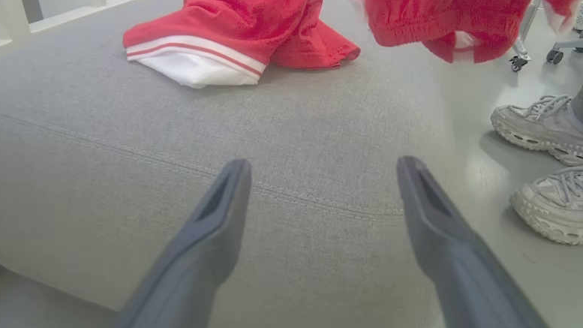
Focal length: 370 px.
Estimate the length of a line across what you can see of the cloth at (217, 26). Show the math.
Real span ≈ 21.8 cm
Edge pixels: (124, 46), (321, 4)
Apparent span = sqrt((321 - 124)^2 + (46 - 4)^2) = 201 px
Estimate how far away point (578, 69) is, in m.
1.679
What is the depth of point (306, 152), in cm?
32.4
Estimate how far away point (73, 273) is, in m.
0.382
